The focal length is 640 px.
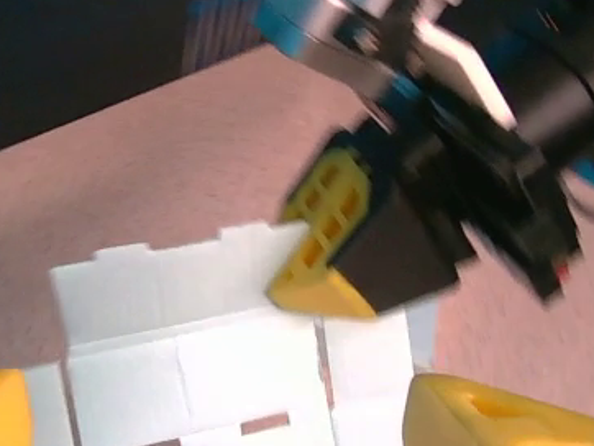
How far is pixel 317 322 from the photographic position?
0.27m

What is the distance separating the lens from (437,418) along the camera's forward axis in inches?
3.41

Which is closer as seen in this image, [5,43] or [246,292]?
[246,292]

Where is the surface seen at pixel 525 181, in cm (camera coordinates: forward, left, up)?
(20.2, -6.8, 1.3)

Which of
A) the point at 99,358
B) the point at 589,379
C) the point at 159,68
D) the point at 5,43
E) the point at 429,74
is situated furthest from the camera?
the point at 159,68

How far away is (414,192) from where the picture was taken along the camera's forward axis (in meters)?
0.23

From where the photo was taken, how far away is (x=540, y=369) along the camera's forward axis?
541mm

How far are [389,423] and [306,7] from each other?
0.18 metres

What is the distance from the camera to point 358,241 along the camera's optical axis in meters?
0.23

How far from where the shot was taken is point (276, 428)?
26.7cm

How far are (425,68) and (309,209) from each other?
73 millimetres

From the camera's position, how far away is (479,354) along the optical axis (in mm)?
535

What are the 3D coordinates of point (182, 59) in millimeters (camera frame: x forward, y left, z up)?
(690, 127, 181)

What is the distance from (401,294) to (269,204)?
0.36 metres

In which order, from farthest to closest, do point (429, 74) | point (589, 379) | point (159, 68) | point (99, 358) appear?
point (159, 68) > point (589, 379) > point (99, 358) > point (429, 74)

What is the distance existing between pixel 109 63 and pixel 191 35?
4.50 inches

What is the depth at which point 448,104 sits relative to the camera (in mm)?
224

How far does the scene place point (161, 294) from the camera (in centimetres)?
24.1

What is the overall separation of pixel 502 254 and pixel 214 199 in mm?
377

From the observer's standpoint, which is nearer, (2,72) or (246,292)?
(246,292)

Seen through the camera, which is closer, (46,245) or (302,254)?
(302,254)

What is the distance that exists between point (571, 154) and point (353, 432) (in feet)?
0.46

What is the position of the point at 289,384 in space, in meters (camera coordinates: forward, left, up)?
(0.267, 0.004, -0.065)
